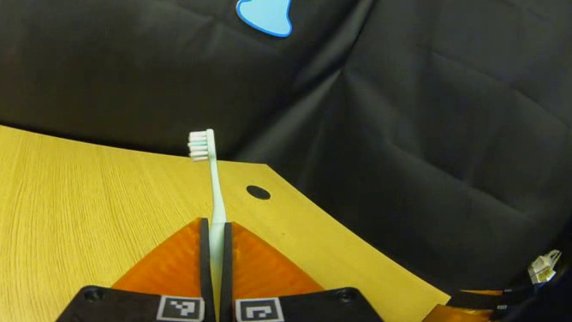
[request] whether the spot at pixel (x=294, y=127) is farther from the viewer than the spot at pixel (x=252, y=58)
Yes or no?
[reply] yes
[request] From where this photo was taken, how far away is the spot at pixel (x=408, y=122) in inches? Use a full sentence.
[reply] The depth of the spot at pixel (x=408, y=122) is 27.6 inches.
[request] Find the distance between the spot at pixel (x=116, y=50) and the camera. (in inches) Use a full sentence.
[reply] From the viewpoint of this photo, the spot at pixel (x=116, y=50) is 13.3 inches away.
[request] How far off is the spot at pixel (x=408, y=122) from the spot at pixel (x=237, y=163) in inches? Use a full sentence.
[reply] The direct distance between the spot at pixel (x=237, y=163) and the spot at pixel (x=408, y=122) works out to 18.7 inches.
[request] Looking at this photo, what's the depth of the spot at pixel (x=237, y=163) in inches? Use a full sentence.
[reply] The range from the camera to the spot at pixel (x=237, y=163) is 24.2 inches.
[request] Where along the depth axis is the spot at pixel (x=441, y=68), counting from the camera in inches? Use a full sentence.
[reply] Measured from the camera, the spot at pixel (x=441, y=68) is 26.6 inches away.
